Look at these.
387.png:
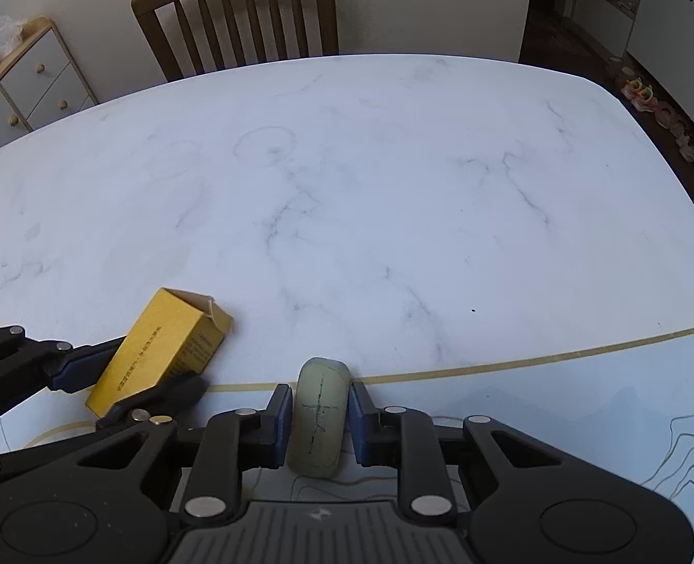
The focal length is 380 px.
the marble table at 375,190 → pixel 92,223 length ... 0.202 m
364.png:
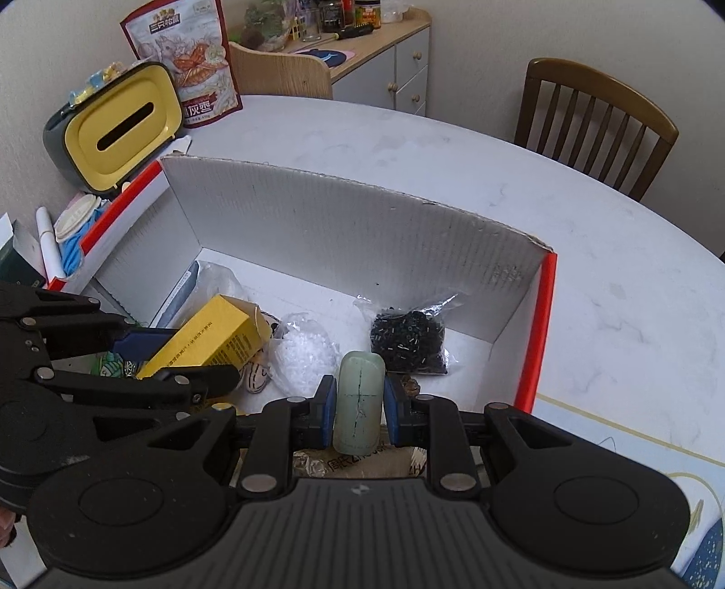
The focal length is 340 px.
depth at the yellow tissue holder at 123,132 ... 0.323 m
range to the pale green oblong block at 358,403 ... 0.132 m
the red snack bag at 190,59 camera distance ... 0.347 m
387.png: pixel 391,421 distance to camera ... 0.099 m
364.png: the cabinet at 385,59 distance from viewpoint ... 0.574 m
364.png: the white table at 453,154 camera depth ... 0.358 m
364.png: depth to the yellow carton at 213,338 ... 0.165 m
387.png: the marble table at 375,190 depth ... 0.229 m
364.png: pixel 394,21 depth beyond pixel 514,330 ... 0.491 m
